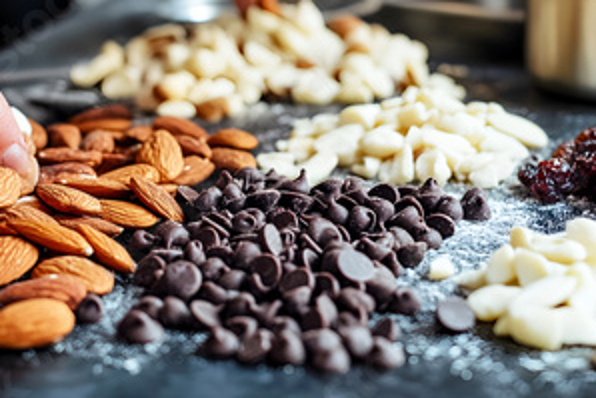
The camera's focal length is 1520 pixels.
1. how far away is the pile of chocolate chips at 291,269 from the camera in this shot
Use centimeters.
35.3 cm.
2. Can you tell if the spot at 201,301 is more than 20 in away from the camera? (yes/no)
No.
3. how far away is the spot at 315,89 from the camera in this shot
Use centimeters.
50.5 cm.
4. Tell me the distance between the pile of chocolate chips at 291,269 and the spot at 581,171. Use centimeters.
9.5 cm.
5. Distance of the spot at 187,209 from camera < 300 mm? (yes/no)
No.
